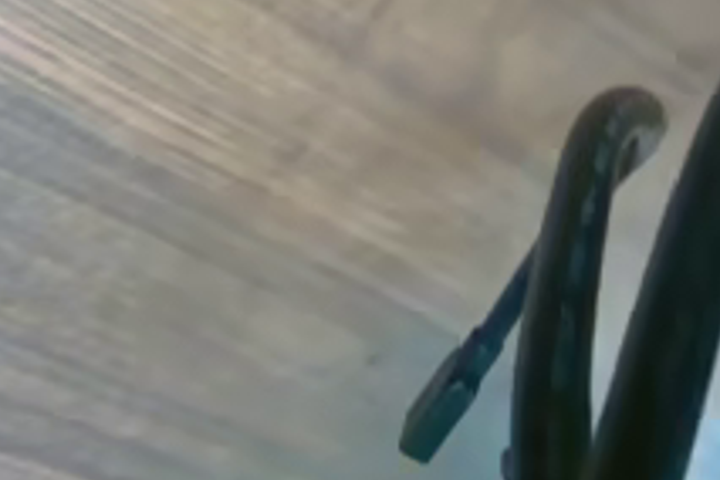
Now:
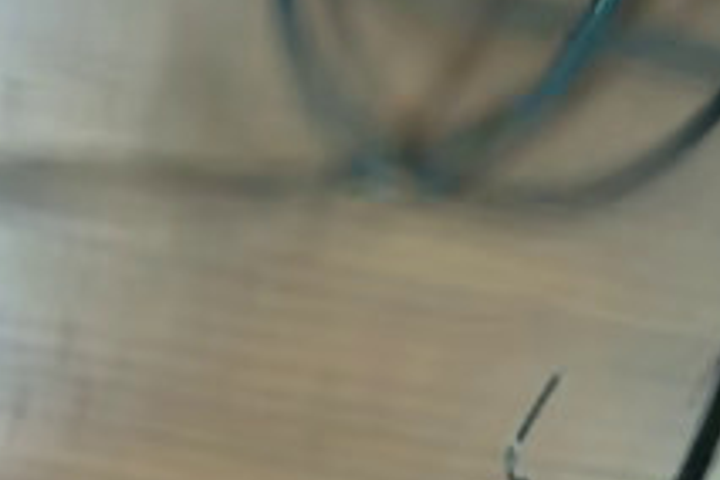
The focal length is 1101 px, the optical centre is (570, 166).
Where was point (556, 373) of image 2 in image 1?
out of view
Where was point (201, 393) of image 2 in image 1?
out of view
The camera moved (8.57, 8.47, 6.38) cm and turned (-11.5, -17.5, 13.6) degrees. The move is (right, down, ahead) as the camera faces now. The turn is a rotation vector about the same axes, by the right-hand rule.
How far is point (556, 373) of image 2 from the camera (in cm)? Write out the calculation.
In image 1: out of view, so can't triangulate
Depth by eye ≈ 30.8 cm
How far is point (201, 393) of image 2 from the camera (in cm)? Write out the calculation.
In image 1: out of view, so can't triangulate
Depth by eye ≈ 28.8 cm
